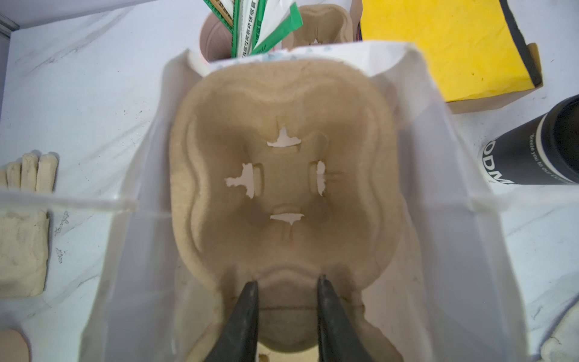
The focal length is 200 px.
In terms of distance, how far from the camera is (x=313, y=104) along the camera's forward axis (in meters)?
0.10

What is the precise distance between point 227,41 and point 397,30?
255 millimetres

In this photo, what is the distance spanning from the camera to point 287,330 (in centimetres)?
8.4

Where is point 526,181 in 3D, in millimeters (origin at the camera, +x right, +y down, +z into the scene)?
(296, 7, 250)

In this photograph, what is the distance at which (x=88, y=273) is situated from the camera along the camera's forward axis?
1.178 ft

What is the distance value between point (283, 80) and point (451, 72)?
1.049ft

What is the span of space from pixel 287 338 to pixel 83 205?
0.48 metres

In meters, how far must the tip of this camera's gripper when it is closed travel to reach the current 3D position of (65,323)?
0.50

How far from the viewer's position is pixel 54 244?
0.38m

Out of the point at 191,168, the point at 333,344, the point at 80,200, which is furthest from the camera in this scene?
the point at 80,200

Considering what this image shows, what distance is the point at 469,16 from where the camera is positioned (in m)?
0.30

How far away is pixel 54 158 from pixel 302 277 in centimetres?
55.4

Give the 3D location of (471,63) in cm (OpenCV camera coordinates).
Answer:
(26.4, -14.9, 28.8)

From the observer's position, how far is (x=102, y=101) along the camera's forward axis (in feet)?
1.33

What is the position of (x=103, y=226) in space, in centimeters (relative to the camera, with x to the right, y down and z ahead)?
(-33.1, 8.8, 36.8)

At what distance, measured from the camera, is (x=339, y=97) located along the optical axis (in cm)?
9.3

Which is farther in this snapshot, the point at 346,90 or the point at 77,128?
the point at 77,128

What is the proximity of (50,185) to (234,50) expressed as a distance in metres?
0.43

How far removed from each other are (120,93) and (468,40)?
604 mm

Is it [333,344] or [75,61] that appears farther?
[75,61]

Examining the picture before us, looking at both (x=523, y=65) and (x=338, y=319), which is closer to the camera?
(x=338, y=319)

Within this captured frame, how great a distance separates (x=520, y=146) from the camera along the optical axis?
0.23 m

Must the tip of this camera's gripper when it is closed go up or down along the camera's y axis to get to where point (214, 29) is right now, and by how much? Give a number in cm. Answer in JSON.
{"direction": "up", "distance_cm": 23.3}

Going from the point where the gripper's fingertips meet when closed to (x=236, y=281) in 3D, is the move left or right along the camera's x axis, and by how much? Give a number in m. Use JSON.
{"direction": "left", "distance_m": 0.021}

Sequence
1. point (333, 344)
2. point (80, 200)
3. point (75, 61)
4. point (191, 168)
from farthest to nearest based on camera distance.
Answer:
point (75, 61) > point (80, 200) > point (191, 168) > point (333, 344)

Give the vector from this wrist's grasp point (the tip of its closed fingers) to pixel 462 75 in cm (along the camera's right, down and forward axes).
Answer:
(25.0, -18.2, 19.1)

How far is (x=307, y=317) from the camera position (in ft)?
0.28
